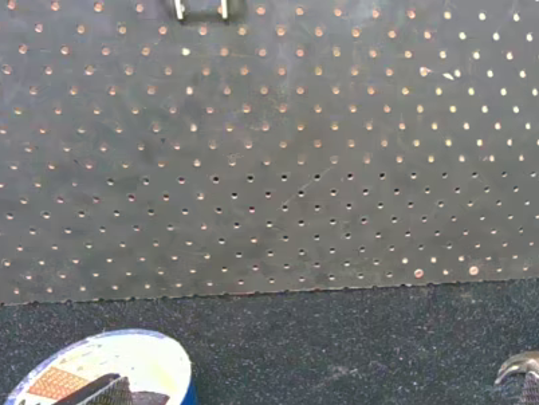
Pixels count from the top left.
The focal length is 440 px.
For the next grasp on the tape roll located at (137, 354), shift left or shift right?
Left
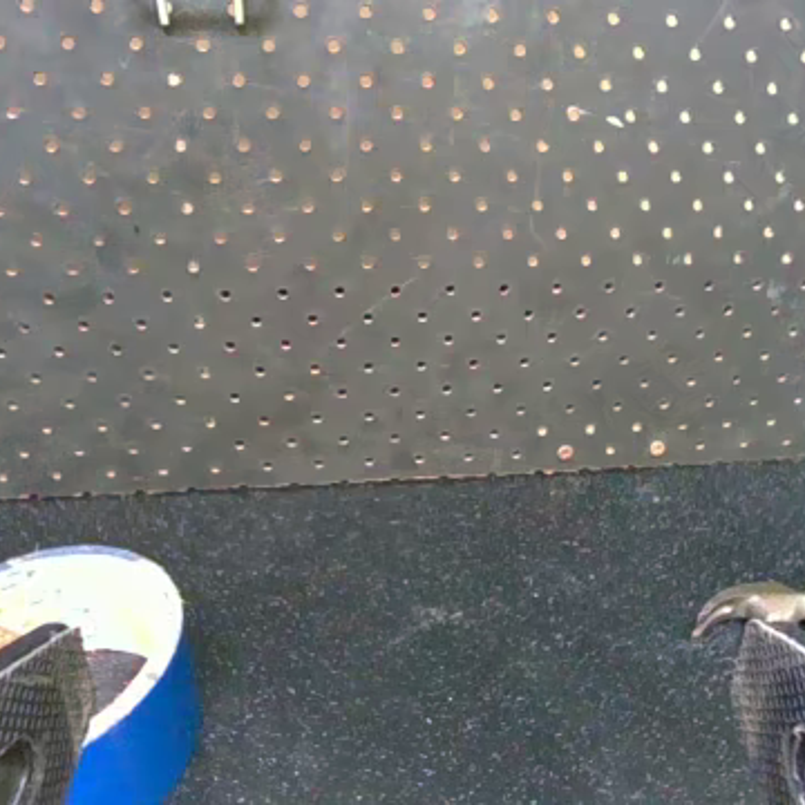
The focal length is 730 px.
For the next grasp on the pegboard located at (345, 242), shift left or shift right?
Left
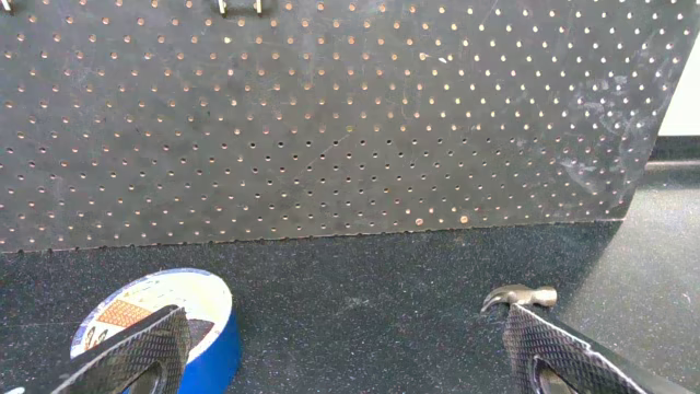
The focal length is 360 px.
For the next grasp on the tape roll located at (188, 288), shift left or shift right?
Left
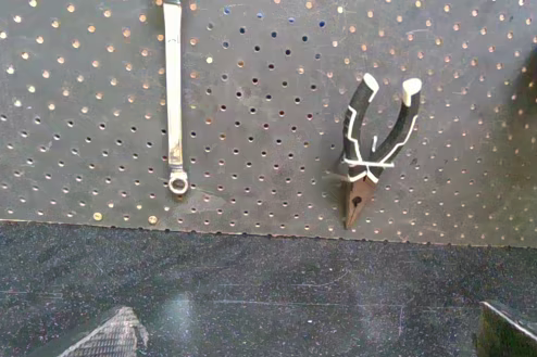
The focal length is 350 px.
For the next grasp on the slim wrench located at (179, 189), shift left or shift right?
Left
